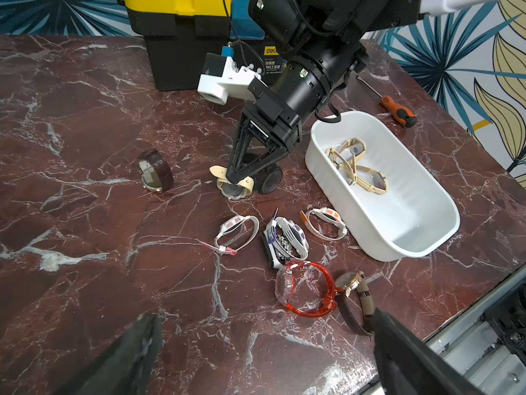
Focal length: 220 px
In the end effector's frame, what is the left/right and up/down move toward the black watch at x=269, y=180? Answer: The alignment correction needed for the black watch at x=269, y=180 in gripper coordinates is 0.2in right and 1.8in down.
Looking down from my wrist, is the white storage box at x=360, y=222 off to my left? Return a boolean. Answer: False
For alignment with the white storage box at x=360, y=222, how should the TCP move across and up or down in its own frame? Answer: In the gripper frame, pointing the fingers straight at the white storage box at x=360, y=222 calls for a shift of 5.4in right and 3.4in down.
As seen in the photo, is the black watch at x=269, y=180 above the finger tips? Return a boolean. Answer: True.
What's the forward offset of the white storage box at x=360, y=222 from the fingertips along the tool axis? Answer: Ignoring sideways offset, the white storage box at x=360, y=222 is ahead of the fingertips along the gripper's pointing direction by 8.0in.
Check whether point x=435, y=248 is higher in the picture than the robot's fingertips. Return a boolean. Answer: True.
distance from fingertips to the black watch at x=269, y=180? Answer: Distance from the fingertips to the black watch at x=269, y=180: 10.0in.
